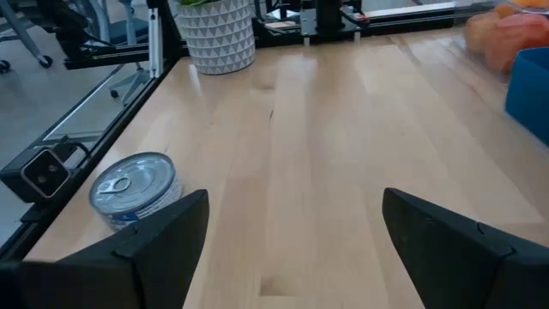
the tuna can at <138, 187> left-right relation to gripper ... left
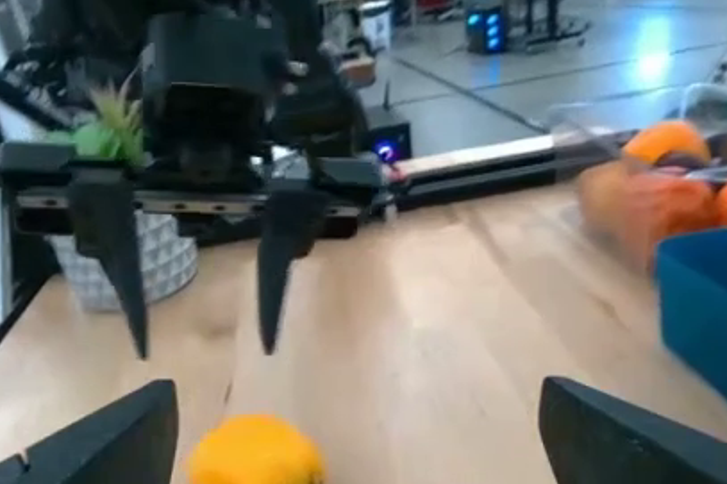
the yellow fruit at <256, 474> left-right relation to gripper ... left
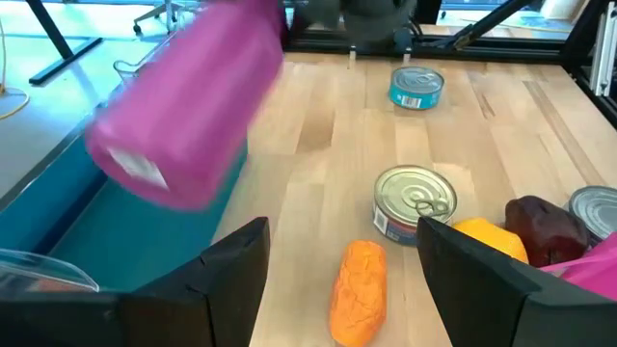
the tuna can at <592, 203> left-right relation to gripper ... right
